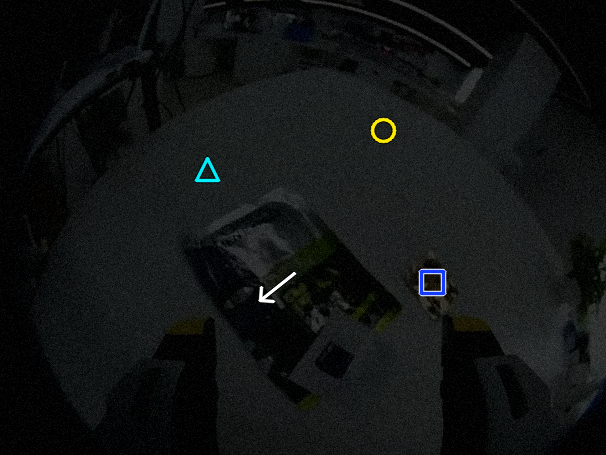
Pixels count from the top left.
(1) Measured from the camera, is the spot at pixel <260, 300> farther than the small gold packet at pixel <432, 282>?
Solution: no
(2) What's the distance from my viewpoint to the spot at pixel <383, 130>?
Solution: 0.370 m
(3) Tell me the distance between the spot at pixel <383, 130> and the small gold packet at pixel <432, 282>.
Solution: 0.326 m
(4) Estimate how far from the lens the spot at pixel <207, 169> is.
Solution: 0.186 m
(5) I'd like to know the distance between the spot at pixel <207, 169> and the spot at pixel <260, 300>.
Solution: 0.153 m
